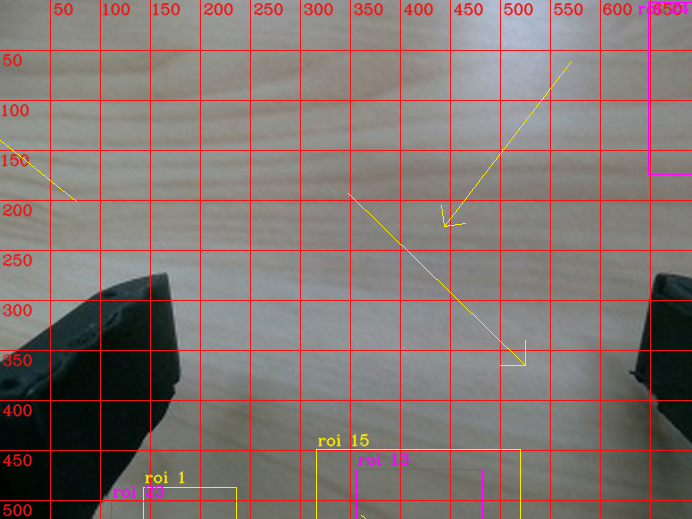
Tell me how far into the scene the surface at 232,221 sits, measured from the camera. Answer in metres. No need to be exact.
Approximately 0.13m.
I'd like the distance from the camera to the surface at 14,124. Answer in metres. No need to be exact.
Approximately 0.17m.
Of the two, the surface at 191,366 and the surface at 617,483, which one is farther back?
The surface at 191,366.
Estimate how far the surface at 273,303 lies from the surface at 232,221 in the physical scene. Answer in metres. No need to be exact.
Approximately 0.03m.
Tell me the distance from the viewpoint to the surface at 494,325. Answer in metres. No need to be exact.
Approximately 0.11m.
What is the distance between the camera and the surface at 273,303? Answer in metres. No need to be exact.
Approximately 0.12m.
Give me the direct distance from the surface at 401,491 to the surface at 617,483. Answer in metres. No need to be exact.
Approximately 0.04m.
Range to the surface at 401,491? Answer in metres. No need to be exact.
Approximately 0.10m.
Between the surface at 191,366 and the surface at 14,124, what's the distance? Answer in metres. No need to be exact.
Approximately 0.12m.
